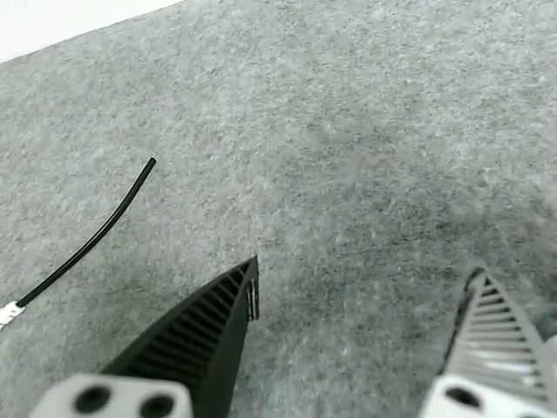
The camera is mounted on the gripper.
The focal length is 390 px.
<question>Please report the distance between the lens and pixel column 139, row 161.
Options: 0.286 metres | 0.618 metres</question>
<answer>0.286 metres</answer>
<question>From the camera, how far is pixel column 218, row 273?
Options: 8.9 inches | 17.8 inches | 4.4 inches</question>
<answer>8.9 inches</answer>
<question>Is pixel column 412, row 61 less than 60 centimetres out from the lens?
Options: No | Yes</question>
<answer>Yes</answer>
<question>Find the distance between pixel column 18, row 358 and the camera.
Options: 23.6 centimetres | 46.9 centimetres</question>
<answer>23.6 centimetres</answer>
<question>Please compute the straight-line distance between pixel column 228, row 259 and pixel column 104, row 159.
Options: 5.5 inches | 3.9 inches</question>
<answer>5.5 inches</answer>
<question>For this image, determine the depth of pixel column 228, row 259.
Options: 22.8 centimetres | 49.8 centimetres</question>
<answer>22.8 centimetres</answer>
